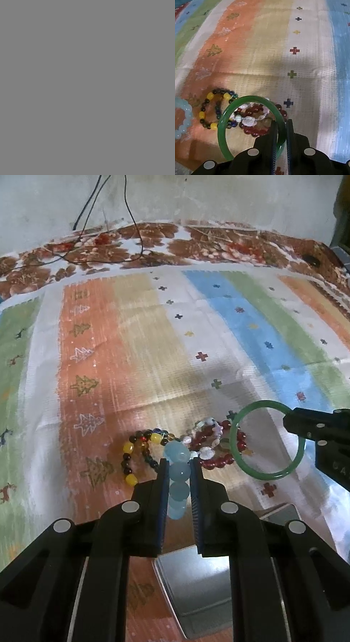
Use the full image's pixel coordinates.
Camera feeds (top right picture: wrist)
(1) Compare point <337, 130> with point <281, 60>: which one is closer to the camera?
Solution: Point <337, 130> is nearer the lens.
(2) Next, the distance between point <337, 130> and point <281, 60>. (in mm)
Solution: The distance is about 166 mm.
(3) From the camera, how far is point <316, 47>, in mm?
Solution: 274 mm, roughly.
